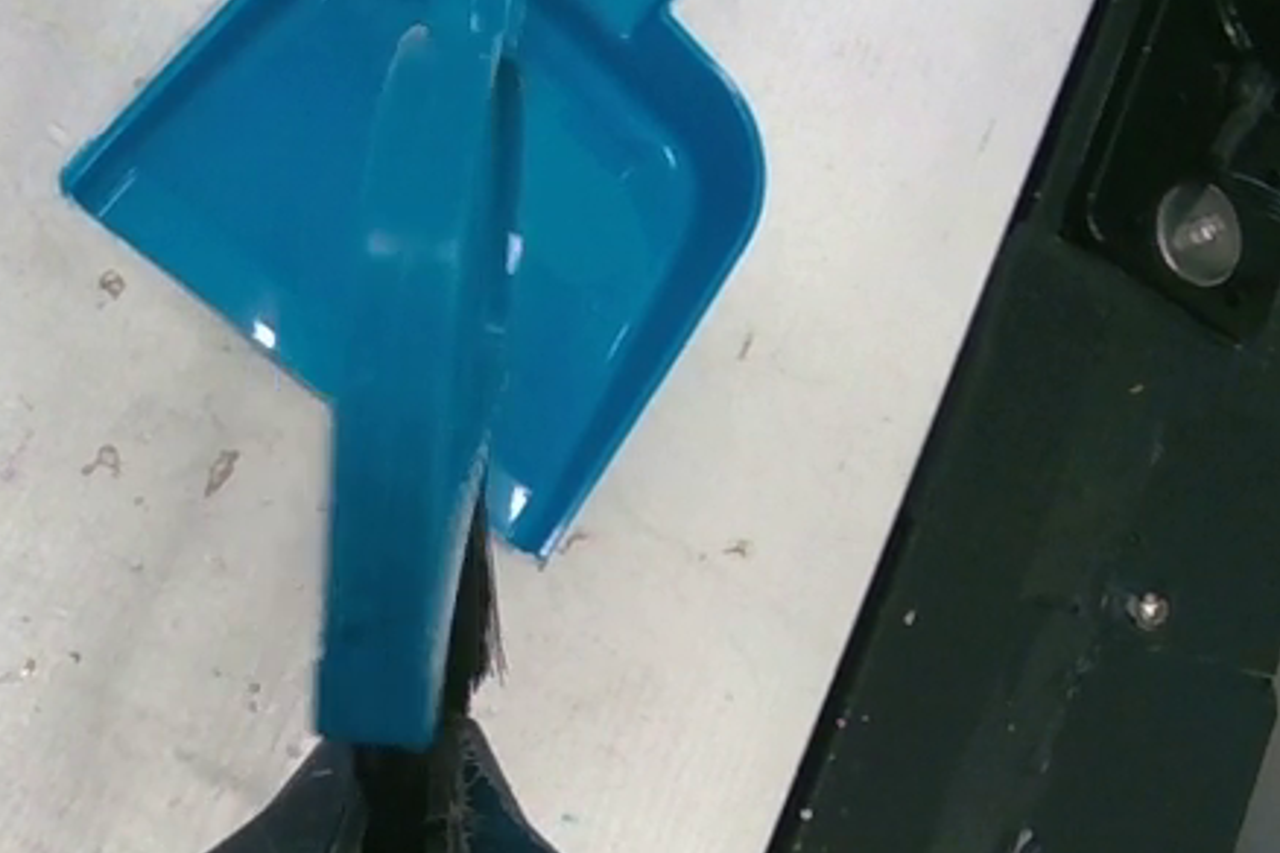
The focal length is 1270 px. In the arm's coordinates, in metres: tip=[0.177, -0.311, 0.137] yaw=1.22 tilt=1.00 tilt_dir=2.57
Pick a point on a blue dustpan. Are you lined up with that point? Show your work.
Blue dustpan: pixel (223, 170)
Where the gripper would land if it went straight down: (250, 714)
Offset right in the picture ≈ -0.009 m
Offset up in the picture ≈ 0.116 m
Picture right, in the arm's axes = (cos(yaw), sin(yaw)) = (cos(1.22), sin(1.22)) = (0.344, 0.939)
Picture up, in the arm's axes = (-sin(yaw), cos(yaw)) = (-0.939, 0.344)
Move = offset right × picture right + offset up × picture up = -0.009 × (0.344, 0.939) + 0.116 × (-0.939, 0.344) = (-0.112, 0.031) m
Goal = tip + move = (0.177, -0.311) + (-0.112, 0.031) = (0.065, -0.280) m
Length of the move = √((-0.112)² + 0.031²) = 0.116 m
Lined up (within 0.02 m)? 0.116 ≥ 0.02, so no
